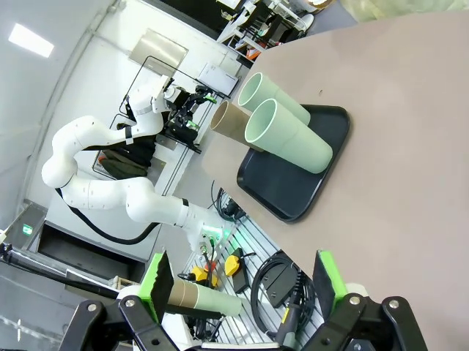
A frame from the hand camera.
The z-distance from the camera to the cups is 44 centimetres.
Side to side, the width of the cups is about 8 centimetres.
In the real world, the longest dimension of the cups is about 17 centimetres.
